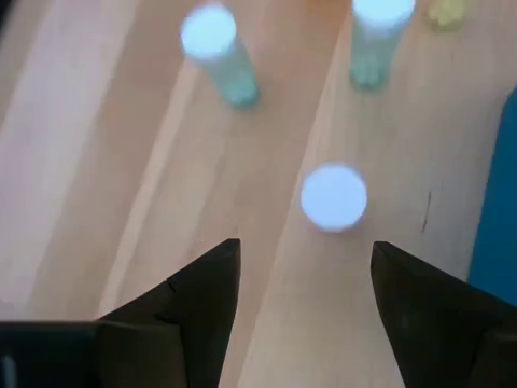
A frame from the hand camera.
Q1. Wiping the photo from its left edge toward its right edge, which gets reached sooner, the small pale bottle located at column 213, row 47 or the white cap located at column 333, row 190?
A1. the small pale bottle

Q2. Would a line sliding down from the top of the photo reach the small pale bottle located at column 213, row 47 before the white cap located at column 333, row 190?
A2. yes

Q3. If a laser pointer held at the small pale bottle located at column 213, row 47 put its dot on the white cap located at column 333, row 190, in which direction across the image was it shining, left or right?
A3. right

